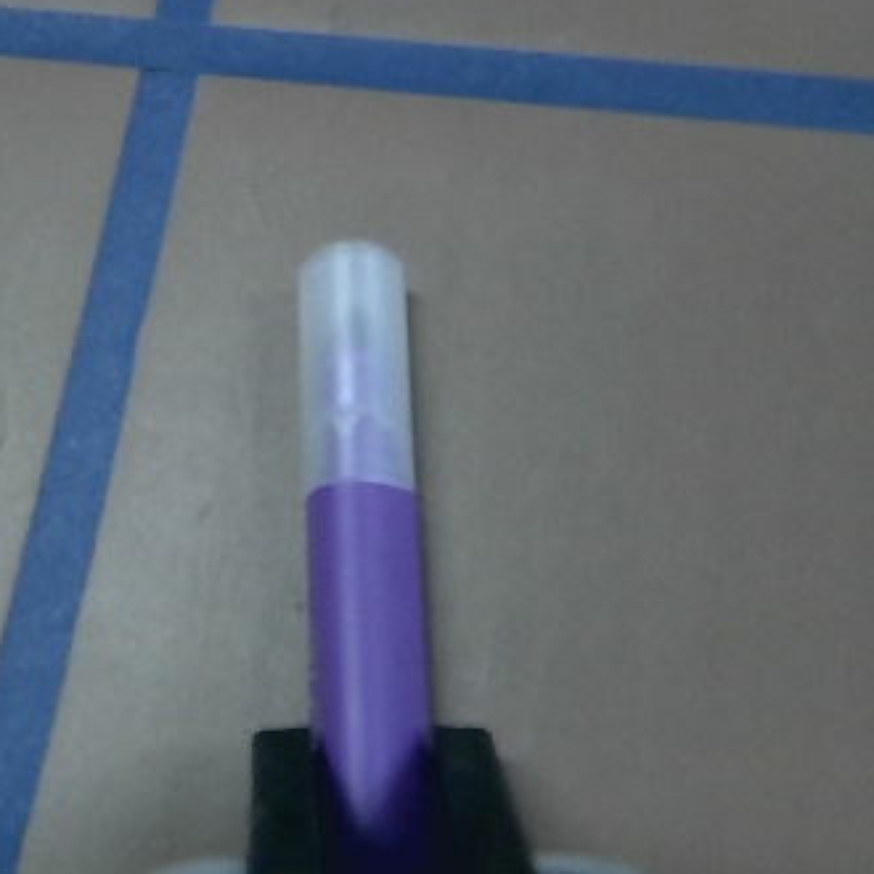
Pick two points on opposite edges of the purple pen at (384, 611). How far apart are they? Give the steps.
True span ≈ 1.5 cm
Opposite edges: (312, 614), (426, 610)
Apparent span = √((426 - 312)² + (614 - 610)²) = 114 px
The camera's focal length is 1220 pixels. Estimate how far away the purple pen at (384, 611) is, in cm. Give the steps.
Distance from the camera = focal length · true span / apparent span = 1220 · 1.5 / 114 = 16.1 cm
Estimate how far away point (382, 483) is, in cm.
16.7
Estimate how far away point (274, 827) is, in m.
0.132
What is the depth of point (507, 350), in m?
0.181
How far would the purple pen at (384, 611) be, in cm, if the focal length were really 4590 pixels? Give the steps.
Distance from the camera = focal length · true span / apparent span = 4590 · 1.5 / 114 = 60.4 cm
